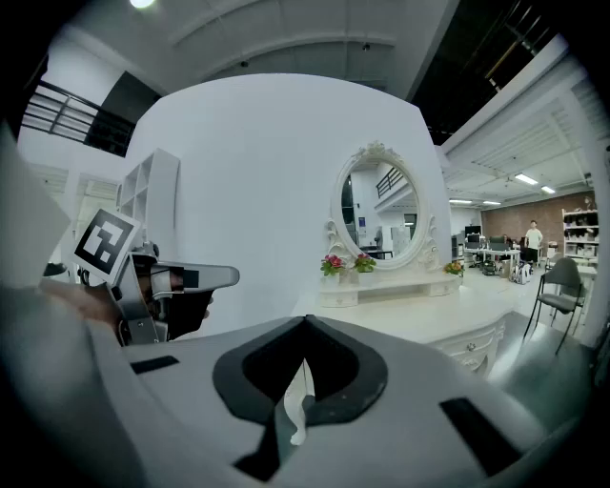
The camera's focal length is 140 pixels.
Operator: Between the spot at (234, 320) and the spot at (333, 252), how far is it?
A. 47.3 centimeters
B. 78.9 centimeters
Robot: B
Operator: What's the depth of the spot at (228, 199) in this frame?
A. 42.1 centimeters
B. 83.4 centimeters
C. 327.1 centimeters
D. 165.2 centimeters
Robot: B
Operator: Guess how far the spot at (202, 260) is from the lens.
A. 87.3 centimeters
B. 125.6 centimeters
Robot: A
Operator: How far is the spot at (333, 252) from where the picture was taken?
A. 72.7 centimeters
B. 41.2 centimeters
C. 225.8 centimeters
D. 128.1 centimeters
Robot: A
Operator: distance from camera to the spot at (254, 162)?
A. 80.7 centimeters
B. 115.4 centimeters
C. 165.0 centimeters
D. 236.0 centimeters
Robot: A
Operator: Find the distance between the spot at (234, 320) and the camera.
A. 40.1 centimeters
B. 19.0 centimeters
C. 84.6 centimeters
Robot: C
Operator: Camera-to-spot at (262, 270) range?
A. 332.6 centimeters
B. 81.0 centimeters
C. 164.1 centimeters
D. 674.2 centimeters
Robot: B
